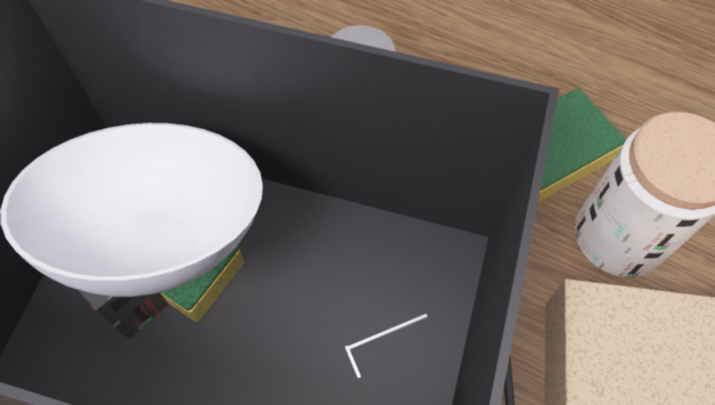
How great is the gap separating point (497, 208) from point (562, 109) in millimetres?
142

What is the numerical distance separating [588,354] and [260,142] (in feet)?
1.024

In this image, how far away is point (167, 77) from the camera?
51.6 centimetres

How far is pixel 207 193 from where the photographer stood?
0.520 meters

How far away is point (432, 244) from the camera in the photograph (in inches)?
23.49

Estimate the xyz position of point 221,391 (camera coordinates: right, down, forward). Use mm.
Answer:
(-111, 153, 538)

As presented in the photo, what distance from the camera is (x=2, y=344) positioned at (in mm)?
551

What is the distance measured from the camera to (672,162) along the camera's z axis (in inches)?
18.53

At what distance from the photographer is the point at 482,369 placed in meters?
0.386

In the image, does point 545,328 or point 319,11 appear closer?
point 545,328

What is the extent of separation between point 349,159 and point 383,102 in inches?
3.72

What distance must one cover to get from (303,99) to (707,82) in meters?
0.447

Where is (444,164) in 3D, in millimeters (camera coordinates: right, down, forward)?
(68, -29, 513)

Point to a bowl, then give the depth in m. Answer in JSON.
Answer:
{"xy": [132, 207], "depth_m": 0.519}

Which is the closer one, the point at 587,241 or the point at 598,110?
the point at 587,241

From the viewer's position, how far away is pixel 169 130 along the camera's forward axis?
0.524 m

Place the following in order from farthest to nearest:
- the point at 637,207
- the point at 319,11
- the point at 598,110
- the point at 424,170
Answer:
the point at 319,11, the point at 598,110, the point at 424,170, the point at 637,207

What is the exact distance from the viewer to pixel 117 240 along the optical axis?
1.614 feet
